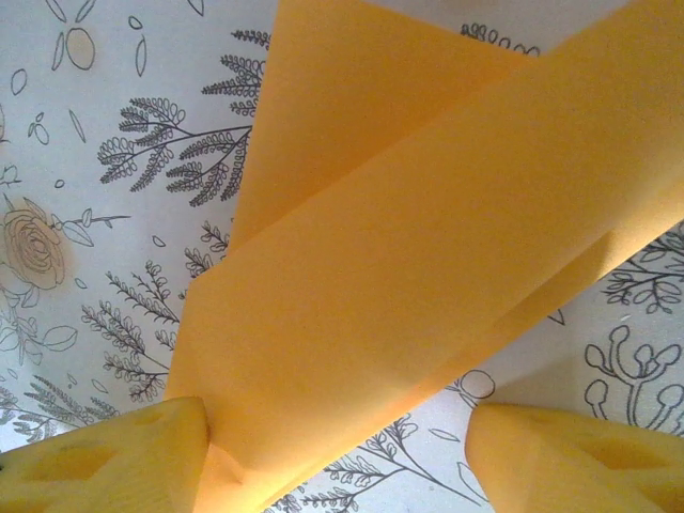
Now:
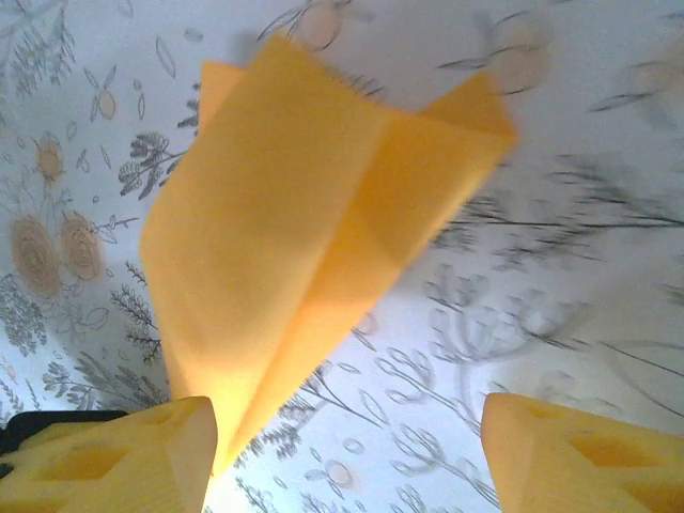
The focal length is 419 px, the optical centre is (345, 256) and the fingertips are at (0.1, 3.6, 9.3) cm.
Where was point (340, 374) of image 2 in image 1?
[430, 441]
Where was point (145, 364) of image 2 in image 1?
[133, 400]
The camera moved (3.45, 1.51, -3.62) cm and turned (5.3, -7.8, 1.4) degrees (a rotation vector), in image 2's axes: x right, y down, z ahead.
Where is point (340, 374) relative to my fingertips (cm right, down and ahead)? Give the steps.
Same point in image 1: (430, 441)
Lens distortion: small
With the camera's turn undone = (430, 441) rotated by (-5.3, 7.8, -1.4) degrees = (503, 495)
Parallax in x = 503 − 340 = 163 px
Pixels from centre = 503 − 345 = 158 px
Depth = (focal length × move right − pixels from centre × move ahead) / parallax = (419 × 3.45 − 158 × (-3.62)) / 163 = (1445.55 − (-571.96)) / 163 = 2017.51 / 163 = 12.4 cm
Right of the camera = (x − centre x) × depth / focal length = (340 − 345) × 12.4 / 419 = -0.1 cm
Down from the camera = (y − centre y) × depth / focal length = (374 − 256) × 12.4 / 419 = 3.5 cm
Offset = (right, down, depth) − fingertips = (-0.1, 3.5, 12.4) − (0.1, 3.6, 9.3) = (-0.2, -0.1, 3.1) cm
Between the fingers? no
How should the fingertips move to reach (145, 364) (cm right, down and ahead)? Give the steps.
Same point in image 1: (133, 400)
Lens distortion: small
With the camera's turn undone = (133, 400) rotated by (-5.3, 7.8, -1.4) degrees = (198, 440)
Parallax in y = 440 − 364 = 76 px
Pixels from centre = 440 − 256 = 184 px
Depth = (focal length × move down − pixels from centre × move ahead) / parallax = (419 × 1.51 − 184 × (-3.62)) / 76 = (632.69 − (-666.08)) / 76 = 1298.77 / 76 = 17.1 cm
Right of the camera = (x − centre x) × depth / focal length = (145 − 345) × 17.1 / 419 = -8.2 cm
Down from the camera = (y − centre y) × depth / focal length = (364 − 256) × 17.1 / 419 = 4.4 cm
Offset = (right, down, depth) − fingertips = (-8.2, 4.4, 17.1) − (0.1, 3.6, 9.3) = (-8.3, 0.8, 7.8) cm
Between the fingers? no
